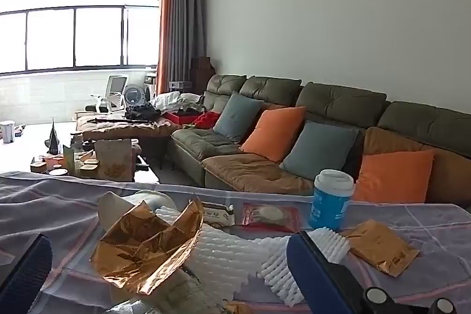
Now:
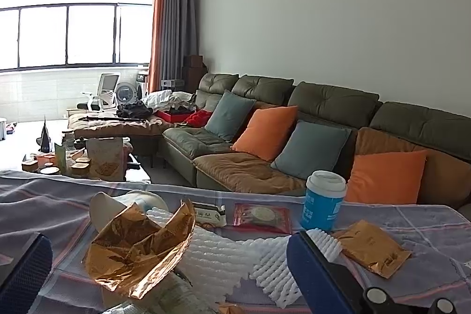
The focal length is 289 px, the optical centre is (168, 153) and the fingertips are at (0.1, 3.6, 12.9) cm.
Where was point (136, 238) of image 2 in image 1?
[145, 236]
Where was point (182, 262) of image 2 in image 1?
[191, 259]
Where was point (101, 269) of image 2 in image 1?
[109, 266]
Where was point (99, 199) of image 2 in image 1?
[108, 199]
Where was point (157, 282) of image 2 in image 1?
[165, 278]
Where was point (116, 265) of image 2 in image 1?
[124, 263]
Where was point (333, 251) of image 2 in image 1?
[340, 250]
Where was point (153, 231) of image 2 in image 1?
[161, 229]
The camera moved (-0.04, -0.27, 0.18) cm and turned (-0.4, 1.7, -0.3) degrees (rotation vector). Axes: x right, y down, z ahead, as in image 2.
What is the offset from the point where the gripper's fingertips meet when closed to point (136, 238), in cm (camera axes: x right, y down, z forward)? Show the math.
In image 1: (145, 236)
Lens distortion: small
Without the rotation = (145, 236) rotated by (0.4, -1.7, 0.3) degrees = (136, 234)
Parallax in y = 234 - 238 = -4 px, too small to triangulate
Depth by eye: about 19.4 cm
Right of the camera: about -2.2 cm
Down from the camera: about 5.9 cm
From the fingertips = (right, down, depth) - fingertips = (-2.2, 5.9, 19.4) - (0.1, 3.6, 12.9) = (-2.3, 2.3, 6.5) cm
If I closed now, would that point be between the fingertips? no
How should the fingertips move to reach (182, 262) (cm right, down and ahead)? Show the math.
In image 1: (191, 259)
Lens distortion: small
Without the rotation = (191, 259) rotated by (0.4, -1.7, 0.3) degrees = (182, 257)
Parallax in y = 257 - 262 = -5 px, too small to triangulate
Depth by eye: about 17.6 cm
Right of the camera: about 0.9 cm
Down from the camera: about 7.0 cm
From the fingertips = (right, down, depth) - fingertips = (0.9, 7.0, 17.6) - (0.1, 3.6, 12.9) = (0.8, 3.4, 4.7) cm
If I closed now, would that point be between the fingertips? no
